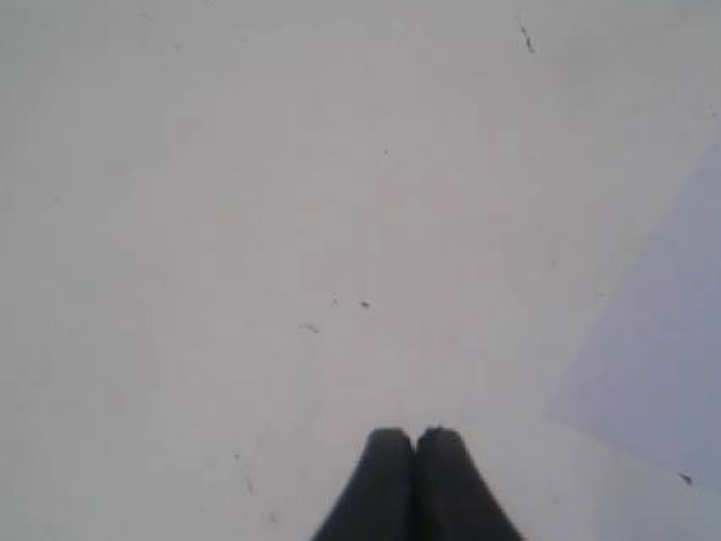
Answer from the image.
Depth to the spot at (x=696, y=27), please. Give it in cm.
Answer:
Approximately 43.4 centimeters
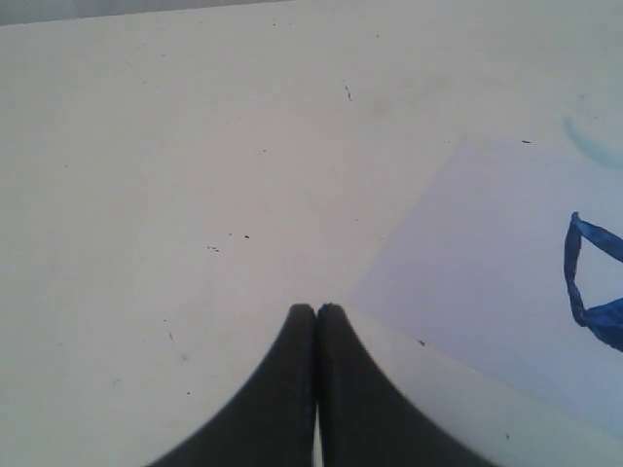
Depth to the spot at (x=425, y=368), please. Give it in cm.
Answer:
Approximately 25.1 centimeters
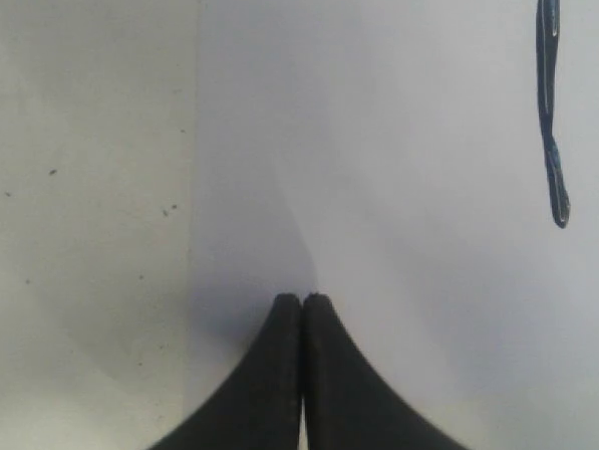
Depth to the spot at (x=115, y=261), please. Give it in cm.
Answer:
Approximately 11.0 centimeters
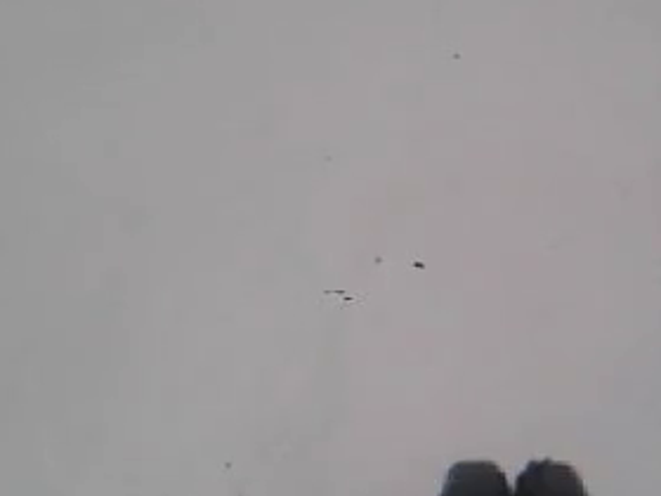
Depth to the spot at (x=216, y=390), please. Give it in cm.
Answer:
Approximately 30.6 centimeters
